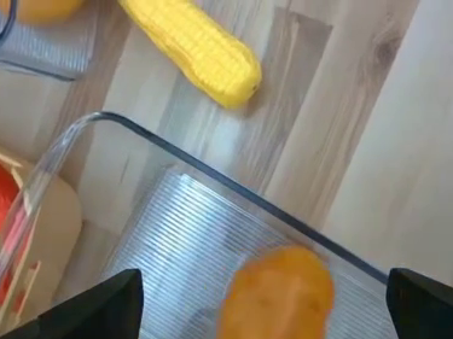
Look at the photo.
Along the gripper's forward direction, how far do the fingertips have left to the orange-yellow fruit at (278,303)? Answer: The fingertips would come level with the orange-yellow fruit at (278,303) after a forward move of 3.5 inches.
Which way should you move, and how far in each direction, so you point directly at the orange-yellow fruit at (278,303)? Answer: Centering the claw on the orange-yellow fruit at (278,303) means moving it 0.6 inches to the right and 2.4 inches down.
